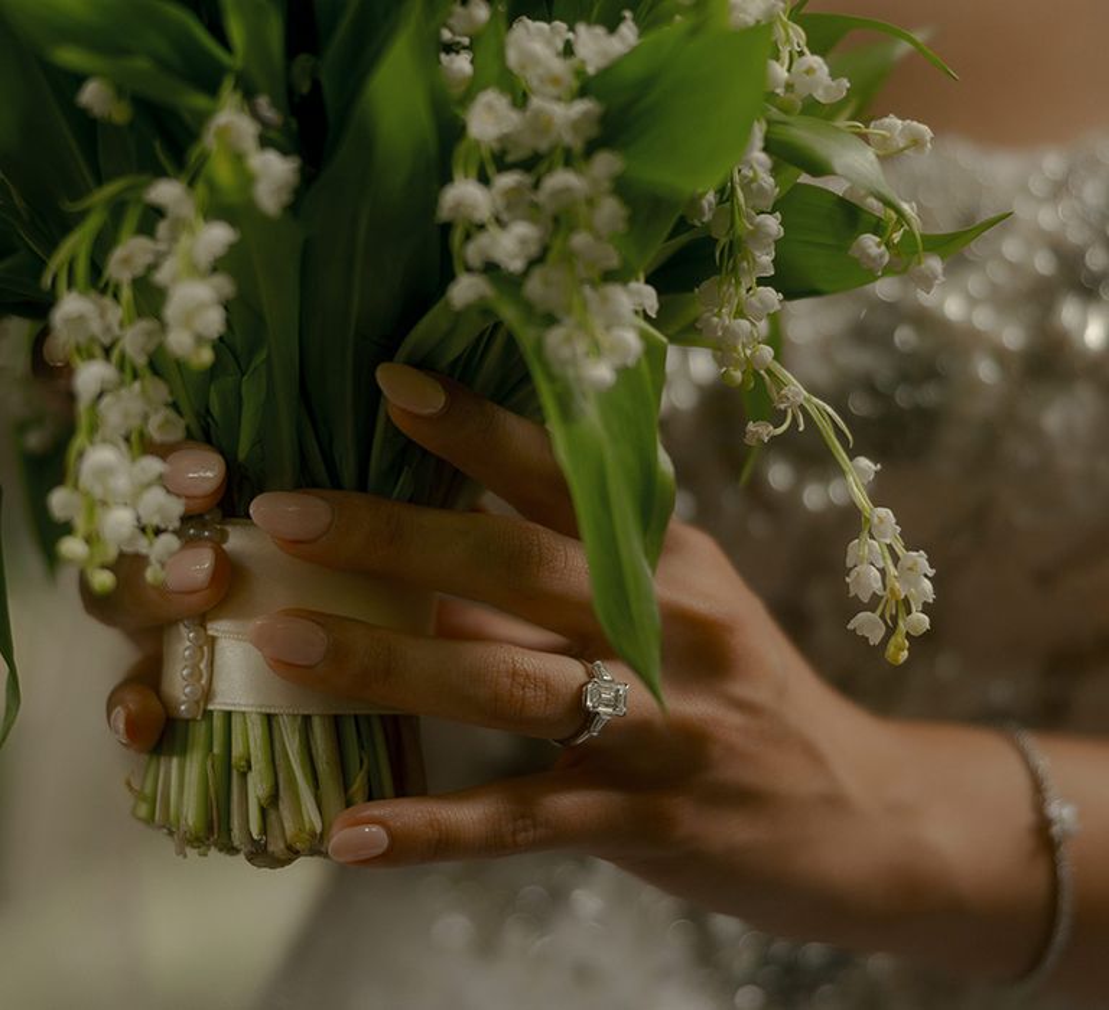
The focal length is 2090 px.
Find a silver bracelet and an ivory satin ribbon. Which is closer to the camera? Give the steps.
Silver bracelet: at (1060, 856), depth ~ 51.0 cm
Ivory satin ribbon: at (264, 595), depth ~ 37.4 cm
Comparison: 37.4 < 51.0
Closer: ivory satin ribbon
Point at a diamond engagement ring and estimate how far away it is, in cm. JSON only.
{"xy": [598, 703], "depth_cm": 38.6}
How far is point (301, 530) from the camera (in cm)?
36.1
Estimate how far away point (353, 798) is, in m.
0.382
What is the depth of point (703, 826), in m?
0.431
